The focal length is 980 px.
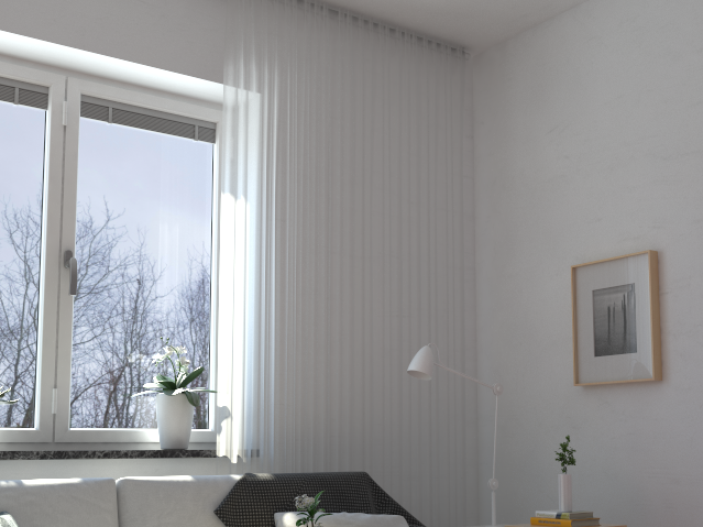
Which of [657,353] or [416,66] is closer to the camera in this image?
[657,353]

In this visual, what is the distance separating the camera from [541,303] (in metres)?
4.40

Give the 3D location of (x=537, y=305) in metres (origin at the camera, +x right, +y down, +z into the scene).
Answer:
(0.85, 0.19, 4.42)

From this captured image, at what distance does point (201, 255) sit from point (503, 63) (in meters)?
1.76

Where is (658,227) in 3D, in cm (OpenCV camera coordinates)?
(124, -15, 389)

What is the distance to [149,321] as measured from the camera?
408cm

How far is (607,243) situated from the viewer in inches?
162

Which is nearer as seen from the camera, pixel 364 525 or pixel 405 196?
pixel 364 525

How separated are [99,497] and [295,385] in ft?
3.43

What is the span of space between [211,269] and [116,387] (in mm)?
668

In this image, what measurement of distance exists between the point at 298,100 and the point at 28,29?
1120 mm

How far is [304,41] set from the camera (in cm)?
433

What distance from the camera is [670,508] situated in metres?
3.68

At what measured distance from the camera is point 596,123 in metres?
4.24

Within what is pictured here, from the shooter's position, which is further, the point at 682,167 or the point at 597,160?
the point at 597,160

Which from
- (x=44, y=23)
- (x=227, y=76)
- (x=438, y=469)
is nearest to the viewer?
(x=44, y=23)

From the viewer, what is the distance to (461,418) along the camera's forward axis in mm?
4503

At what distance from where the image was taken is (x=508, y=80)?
476 cm

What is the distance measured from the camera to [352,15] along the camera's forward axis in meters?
4.52

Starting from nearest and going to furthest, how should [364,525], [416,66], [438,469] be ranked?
[364,525]
[438,469]
[416,66]

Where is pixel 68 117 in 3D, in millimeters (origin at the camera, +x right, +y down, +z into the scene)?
(-1117, -575, 3998)

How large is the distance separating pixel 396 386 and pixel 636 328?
109 cm

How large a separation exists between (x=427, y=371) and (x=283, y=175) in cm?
104
